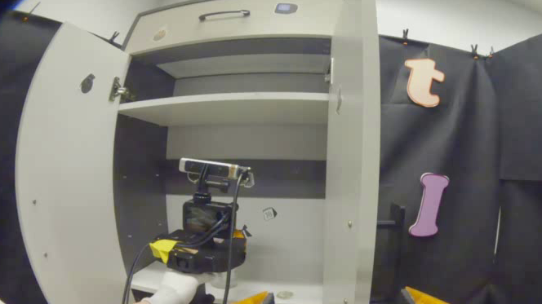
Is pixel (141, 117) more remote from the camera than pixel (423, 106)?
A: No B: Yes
A
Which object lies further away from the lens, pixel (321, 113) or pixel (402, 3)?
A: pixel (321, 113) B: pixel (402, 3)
B
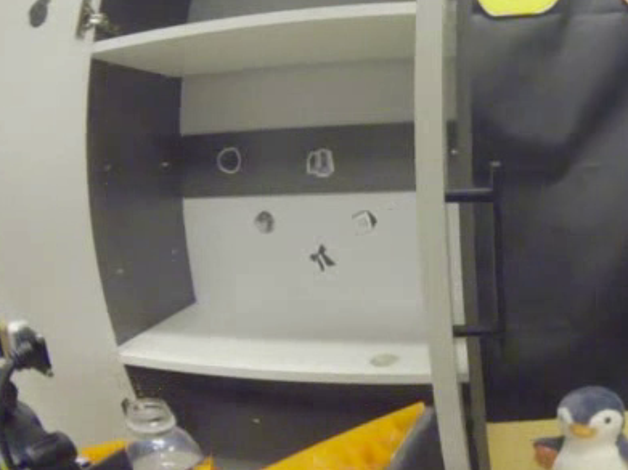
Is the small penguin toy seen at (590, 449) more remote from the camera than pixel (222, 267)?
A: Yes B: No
B
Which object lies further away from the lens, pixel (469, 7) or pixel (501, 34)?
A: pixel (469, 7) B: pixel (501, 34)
B
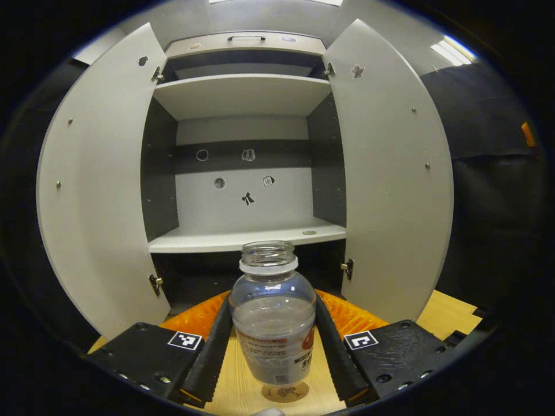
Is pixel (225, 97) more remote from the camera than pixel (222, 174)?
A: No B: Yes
A
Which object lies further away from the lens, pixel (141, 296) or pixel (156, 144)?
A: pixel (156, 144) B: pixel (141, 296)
A
